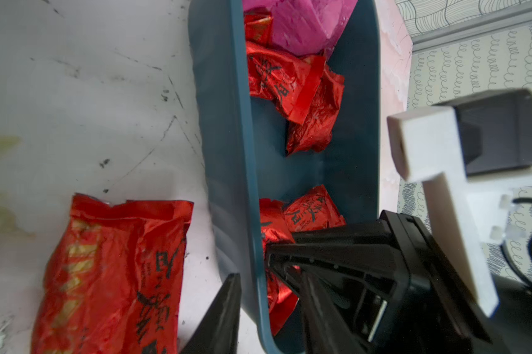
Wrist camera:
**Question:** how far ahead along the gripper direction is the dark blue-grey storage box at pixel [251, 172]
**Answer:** Estimated 1.8 cm.

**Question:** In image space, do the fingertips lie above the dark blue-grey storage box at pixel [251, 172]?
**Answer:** No.

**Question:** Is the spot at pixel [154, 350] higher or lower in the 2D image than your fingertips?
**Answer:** The spot at pixel [154, 350] is lower in the 2D image.

